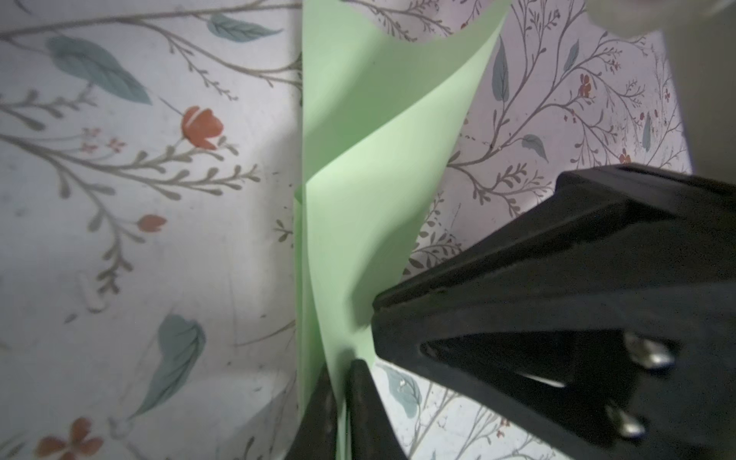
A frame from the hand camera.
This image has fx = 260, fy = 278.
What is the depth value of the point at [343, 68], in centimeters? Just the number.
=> 9.7
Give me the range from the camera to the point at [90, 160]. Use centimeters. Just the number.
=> 6.9
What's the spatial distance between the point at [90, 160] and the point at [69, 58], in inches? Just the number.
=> 1.0
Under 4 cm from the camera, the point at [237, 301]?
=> No.
